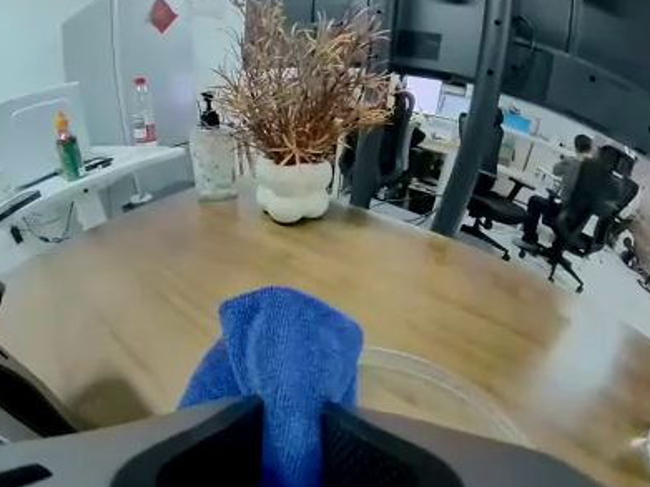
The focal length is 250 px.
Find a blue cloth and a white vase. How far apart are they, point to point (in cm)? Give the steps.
Blue cloth: pixel (288, 336), depth ≈ 10.9 cm
White vase: pixel (295, 188), depth ≈ 31.4 cm
Offset in the image plane ≈ 14.2 cm
Depth offset = 31.4 - 10.9 = 20.5 cm
Total distance = √(offset in the image plane² + depth offset²) = √(14.2² + 20.5²) = 24.9 cm
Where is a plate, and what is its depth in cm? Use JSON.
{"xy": [454, 398], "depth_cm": 14.6}
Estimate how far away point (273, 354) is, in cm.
10.5
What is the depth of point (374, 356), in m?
0.17
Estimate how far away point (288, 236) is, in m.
0.32
